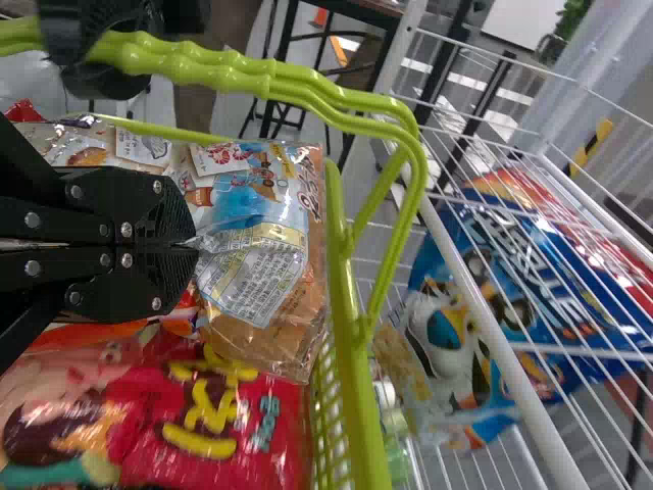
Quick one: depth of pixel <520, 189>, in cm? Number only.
48.8

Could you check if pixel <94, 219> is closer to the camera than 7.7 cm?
No

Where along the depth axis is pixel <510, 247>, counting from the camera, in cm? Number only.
43.6

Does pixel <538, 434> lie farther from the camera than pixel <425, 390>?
No

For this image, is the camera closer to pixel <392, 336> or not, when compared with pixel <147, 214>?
No

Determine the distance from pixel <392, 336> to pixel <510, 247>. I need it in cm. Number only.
18.6

